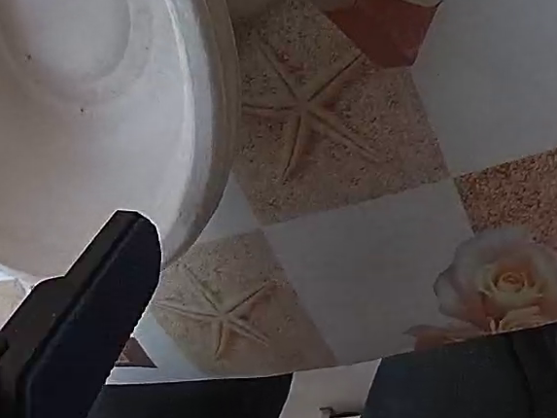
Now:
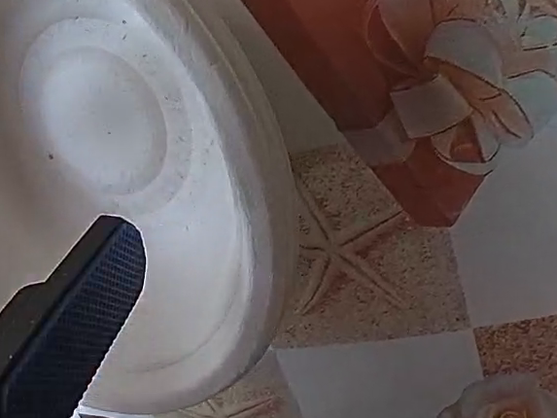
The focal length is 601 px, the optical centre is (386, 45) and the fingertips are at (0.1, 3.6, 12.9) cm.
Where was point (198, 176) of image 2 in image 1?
[161, 47]
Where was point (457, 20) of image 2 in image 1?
out of view
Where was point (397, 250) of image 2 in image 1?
[362, 97]
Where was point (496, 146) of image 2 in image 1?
out of view
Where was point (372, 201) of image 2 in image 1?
[331, 48]
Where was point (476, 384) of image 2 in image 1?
[468, 243]
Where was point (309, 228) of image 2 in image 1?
[275, 87]
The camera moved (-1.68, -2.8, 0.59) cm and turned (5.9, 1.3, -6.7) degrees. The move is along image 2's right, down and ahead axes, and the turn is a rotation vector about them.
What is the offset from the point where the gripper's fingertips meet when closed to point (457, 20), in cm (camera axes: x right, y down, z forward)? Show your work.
Same point in image 1: out of view, so can't triangulate
Depth by eye ≈ 15.3 cm
Right of the camera = (x − centre x) × depth ÷ focal length = (457 − 386) × 15.3 ÷ 601 = 1.8 cm
Down from the camera = (y − centre y) × depth ÷ focal length = (20 − 45) × 15.3 ÷ 601 = -0.6 cm
Offset = (right, down, depth) − fingertips = (1.8, -0.6, 15.3) − (0.1, 3.6, 12.9) = (1.7, -4.2, 2.4) cm
Would closing now pinch that exact spot? no
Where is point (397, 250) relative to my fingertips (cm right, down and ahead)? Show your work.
Same point in image 1: (362, 97)
Lens distortion: too large to triangulate
Depth by eye ≈ 17.7 cm
Right of the camera ≈ 0.3 cm
Down from the camera ≈ 6.3 cm
Offset = (right, down, depth) − fingertips = (0.3, 6.3, 17.7) − (0.1, 3.6, 12.9) = (0.2, 2.7, 4.8) cm
Would closing now pinch that exact spot? no
